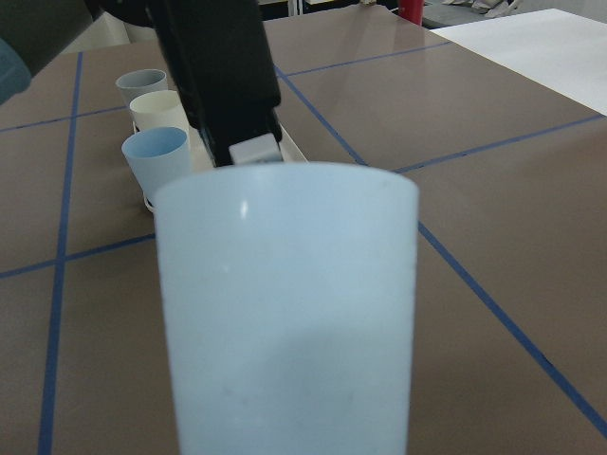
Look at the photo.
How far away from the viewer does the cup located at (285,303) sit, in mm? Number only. 122
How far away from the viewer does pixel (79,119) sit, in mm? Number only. 777
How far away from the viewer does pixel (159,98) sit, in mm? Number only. 632
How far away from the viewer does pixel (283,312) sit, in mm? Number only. 122
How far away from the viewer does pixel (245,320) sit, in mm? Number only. 123
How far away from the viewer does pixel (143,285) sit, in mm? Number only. 460
